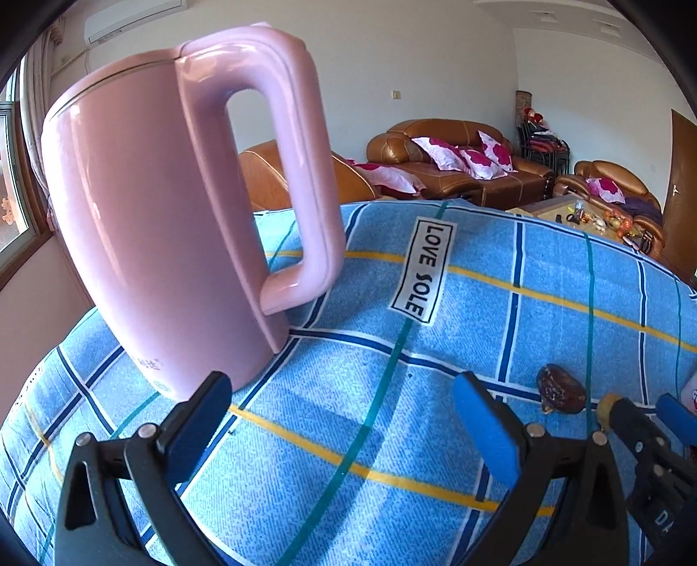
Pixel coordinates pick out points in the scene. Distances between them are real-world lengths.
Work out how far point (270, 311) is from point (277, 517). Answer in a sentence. Point (270, 311) and point (277, 517) sit about 12.4 cm from each other.
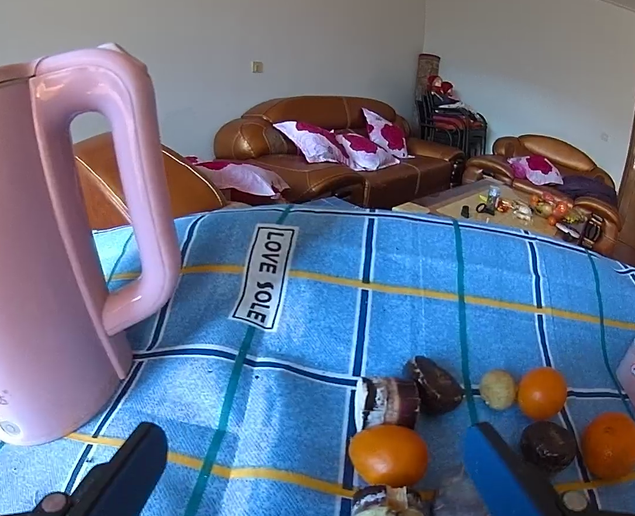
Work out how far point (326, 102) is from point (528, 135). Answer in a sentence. Point (326, 102) and point (528, 135) sit about 221.6 cm from each other.
